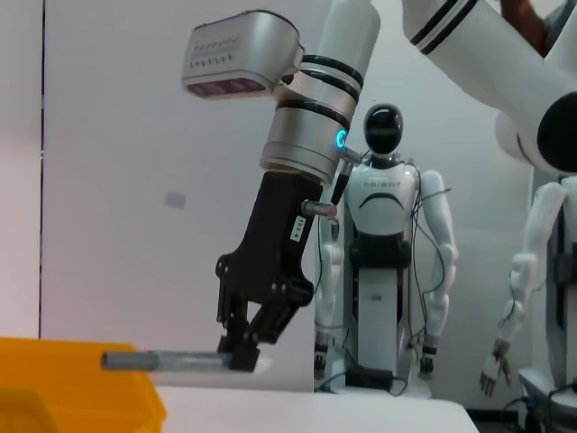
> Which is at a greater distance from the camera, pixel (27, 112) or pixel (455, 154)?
pixel (455, 154)
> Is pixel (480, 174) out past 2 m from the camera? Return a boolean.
true
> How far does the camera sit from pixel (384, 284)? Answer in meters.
2.44
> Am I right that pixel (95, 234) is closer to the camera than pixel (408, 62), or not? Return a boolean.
true
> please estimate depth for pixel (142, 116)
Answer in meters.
0.79
